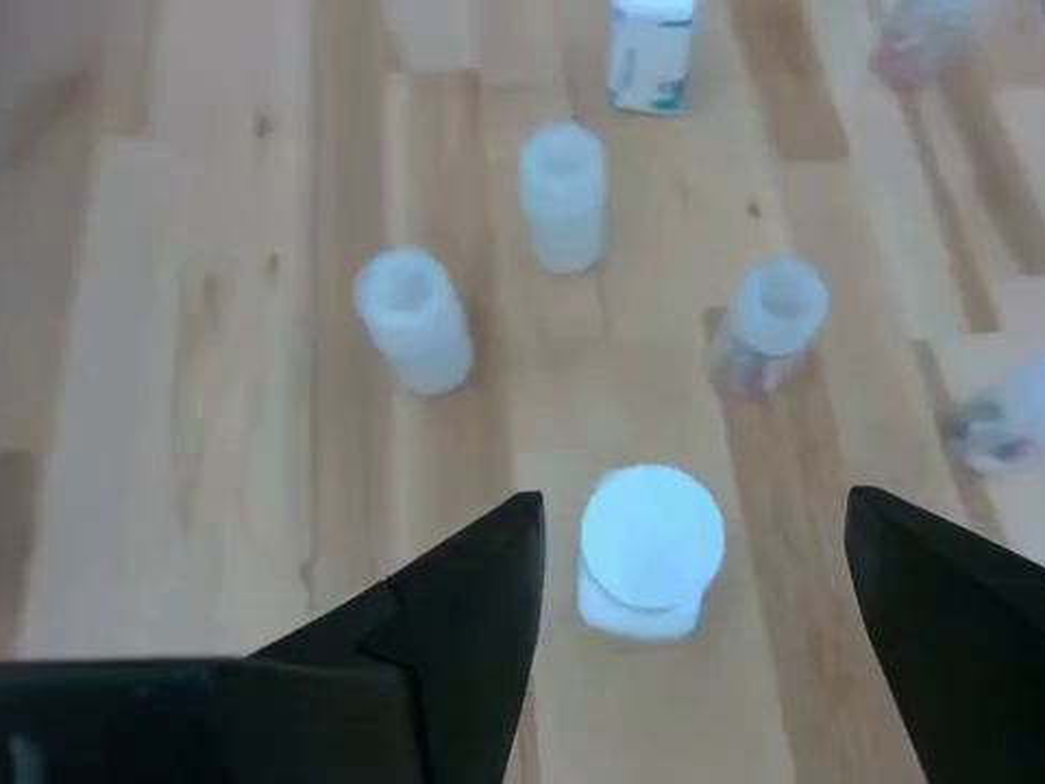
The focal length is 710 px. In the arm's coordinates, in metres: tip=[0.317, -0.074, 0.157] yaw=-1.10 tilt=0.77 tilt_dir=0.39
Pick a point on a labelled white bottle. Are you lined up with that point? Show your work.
Labelled white bottle: pixel (408, 297)
Going straight down, the gripper lands at: (648, 598)
Offset right in the picture: about -0.078 m
Offset up in the picture: about 0.103 m
Picture right, in the arm's axes = (cos(yaw), sin(yaw)) = (cos(-1.10), sin(-1.10)) = (0.454, -0.891)
Picture up, in the arm's axes = (-sin(yaw), cos(yaw)) = (0.891, 0.454)
Move = offset right * picture right + offset up * picture up = -0.078 * (0.454, -0.891) + 0.103 * (0.891, 0.454) = (0.056, 0.116) m
New position = tip + move = (0.317, -0.074) + (0.056, 0.116) = (0.373, 0.042) m
Distance to move = sqrt(0.056^2 + 0.116^2) = 0.129 m
Lined up (within 0.02 m)? 0.129 >= 0.02, so no
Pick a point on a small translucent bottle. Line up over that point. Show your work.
Small translucent bottle: pixel (562, 151)
Going straight down, the gripper lands at: (648, 598)
Offset right in the picture: about -0.029 m
Offset up in the picture: about 0.164 m
Picture right, in the arm's axes = (cos(yaw), sin(yaw)) = (cos(-1.10), sin(-1.10)) = (0.454, -0.891)
Picture up, in the arm's axes = (-sin(yaw), cos(yaw)) = (0.891, 0.454)
Move = offset right * picture right + offset up * picture up = -0.029 * (0.454, -0.891) + 0.164 * (0.891, 0.454) = (0.133, 0.100) m
New position = tip + move = (0.317, -0.074) + (0.133, 0.100) = (0.450, 0.026) m
Distance to move = sqrt(0.133^2 + 0.100^2) = 0.166 m
Lined up to begin with (within 0.02 m)? 0.166 >= 0.02, so no
